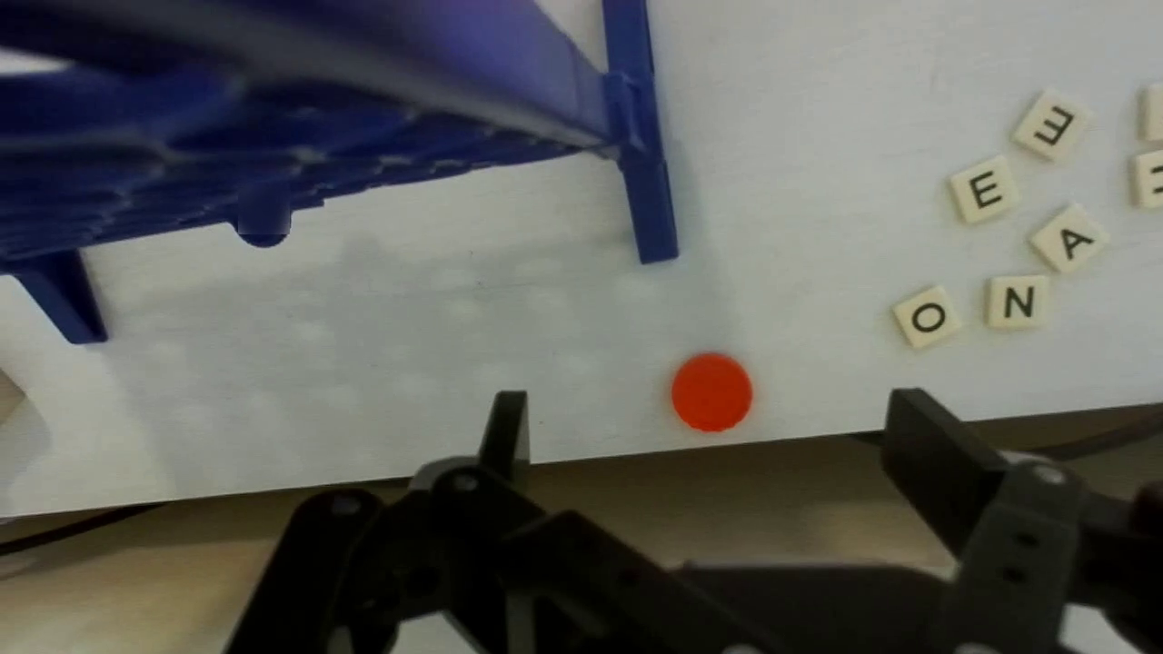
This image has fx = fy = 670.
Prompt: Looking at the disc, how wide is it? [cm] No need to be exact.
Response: 3

